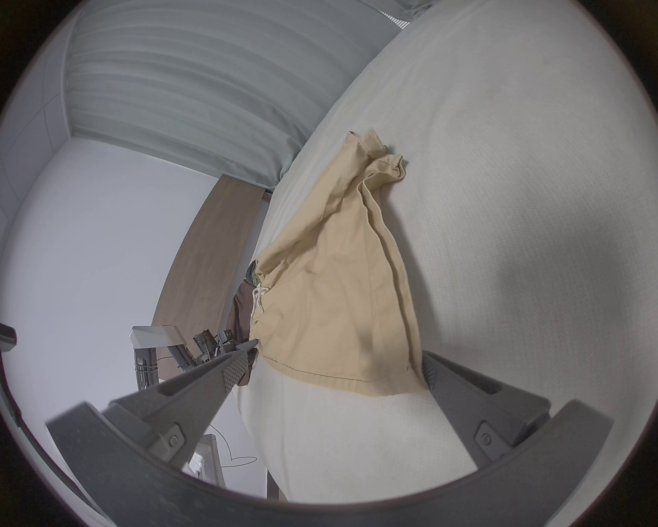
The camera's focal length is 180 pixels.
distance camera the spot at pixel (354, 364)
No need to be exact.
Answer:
0.15 m.
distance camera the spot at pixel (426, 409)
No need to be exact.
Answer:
0.08 m.
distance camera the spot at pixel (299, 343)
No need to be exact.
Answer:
0.24 m.
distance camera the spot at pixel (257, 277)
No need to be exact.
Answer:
0.57 m.
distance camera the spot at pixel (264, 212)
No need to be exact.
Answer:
1.35 m.
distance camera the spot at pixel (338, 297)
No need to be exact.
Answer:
0.20 m.
